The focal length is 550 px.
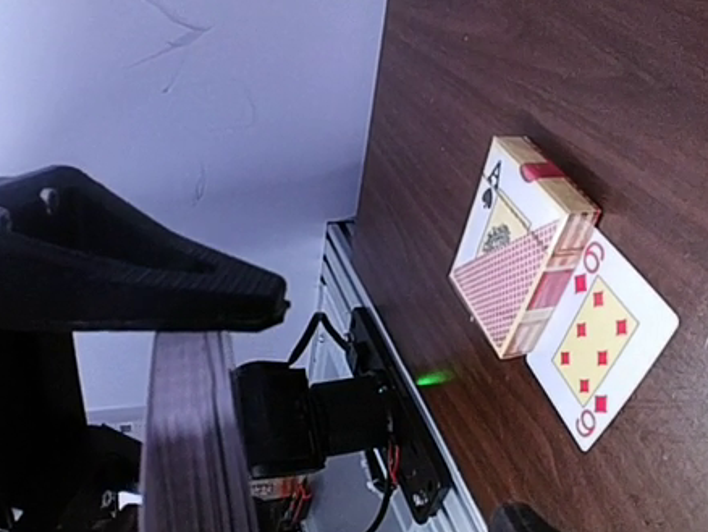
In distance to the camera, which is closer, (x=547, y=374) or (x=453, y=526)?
(x=547, y=374)

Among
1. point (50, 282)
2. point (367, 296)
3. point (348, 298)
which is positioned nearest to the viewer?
point (50, 282)

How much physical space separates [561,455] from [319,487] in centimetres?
54.3

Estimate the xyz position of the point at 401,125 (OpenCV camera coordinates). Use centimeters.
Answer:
(3.6, -10.4, 39.9)

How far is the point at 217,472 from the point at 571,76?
0.732 ft

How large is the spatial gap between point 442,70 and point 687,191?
19.9cm

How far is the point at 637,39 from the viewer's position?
7.25 inches

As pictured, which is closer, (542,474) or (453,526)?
(542,474)

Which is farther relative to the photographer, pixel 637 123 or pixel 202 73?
pixel 202 73

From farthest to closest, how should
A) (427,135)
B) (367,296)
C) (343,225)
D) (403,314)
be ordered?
1. (343,225)
2. (367,296)
3. (403,314)
4. (427,135)

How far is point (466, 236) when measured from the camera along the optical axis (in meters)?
0.291

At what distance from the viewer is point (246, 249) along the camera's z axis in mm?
583

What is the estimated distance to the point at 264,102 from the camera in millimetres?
482

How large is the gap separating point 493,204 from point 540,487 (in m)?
0.153

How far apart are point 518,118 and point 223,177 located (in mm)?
329

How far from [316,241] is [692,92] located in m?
0.470

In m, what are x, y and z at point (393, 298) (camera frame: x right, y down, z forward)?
(0.032, 0.026, 0.444)

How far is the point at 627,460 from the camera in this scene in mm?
209

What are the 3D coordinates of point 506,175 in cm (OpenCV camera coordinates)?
(7.2, -4.2, 25.0)

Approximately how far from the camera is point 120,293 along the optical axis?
0.319 ft

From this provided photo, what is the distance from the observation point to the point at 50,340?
0.480 ft

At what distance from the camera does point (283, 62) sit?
461 mm

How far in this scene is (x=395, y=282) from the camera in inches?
17.37
